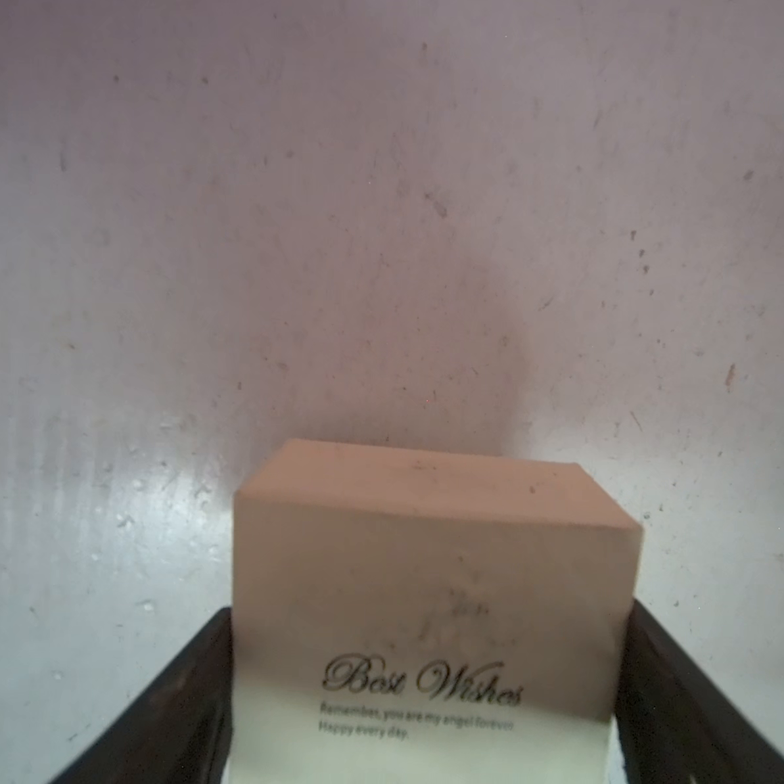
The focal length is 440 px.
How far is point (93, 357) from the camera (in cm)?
10.9
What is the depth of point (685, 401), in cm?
15.3
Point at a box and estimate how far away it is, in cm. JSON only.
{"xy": [436, 577], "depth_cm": 8.6}
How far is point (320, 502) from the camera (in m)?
0.083
